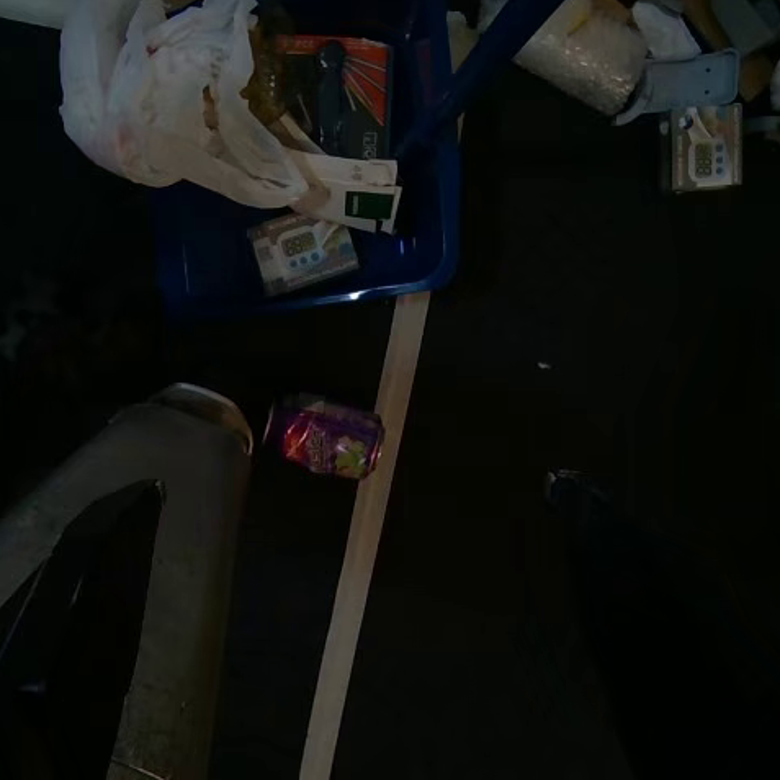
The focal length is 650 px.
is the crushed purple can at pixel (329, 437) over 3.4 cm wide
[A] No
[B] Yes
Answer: [B] Yes
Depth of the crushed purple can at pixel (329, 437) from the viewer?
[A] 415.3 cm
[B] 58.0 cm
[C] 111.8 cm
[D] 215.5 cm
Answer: [B] 58.0 cm
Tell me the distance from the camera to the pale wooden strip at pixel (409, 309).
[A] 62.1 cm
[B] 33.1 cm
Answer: [A] 62.1 cm
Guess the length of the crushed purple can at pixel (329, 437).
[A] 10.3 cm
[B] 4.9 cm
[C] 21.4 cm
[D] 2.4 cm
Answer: [A] 10.3 cm
